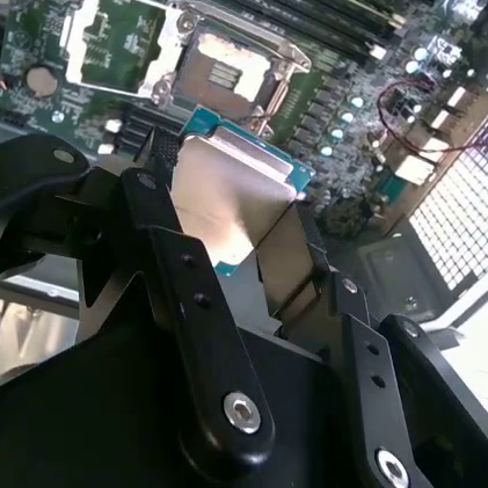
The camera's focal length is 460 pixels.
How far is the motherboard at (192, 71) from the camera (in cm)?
31.0
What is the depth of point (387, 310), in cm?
28.7
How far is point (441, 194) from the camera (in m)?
0.314
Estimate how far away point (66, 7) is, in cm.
28.7
